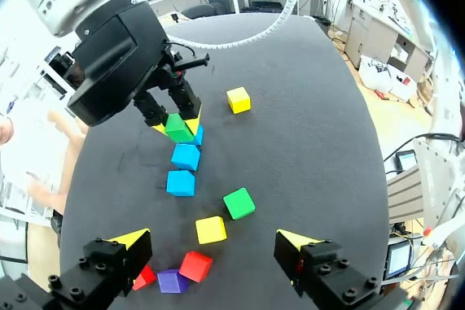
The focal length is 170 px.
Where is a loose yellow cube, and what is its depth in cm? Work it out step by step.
Position in the image: (210, 229)
Opposite edges: (208, 217), (213, 243)
Size in pixels = √((213 − 208)² + (243 − 217)²) = 26 px
Physical size ≈ 3.2 cm
Depth = focal length × physical size / size in pixels = 170 × 3.2 / 26 = 20.9 cm
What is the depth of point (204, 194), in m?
0.25
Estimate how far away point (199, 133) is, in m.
0.27
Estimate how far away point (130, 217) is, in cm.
25.9
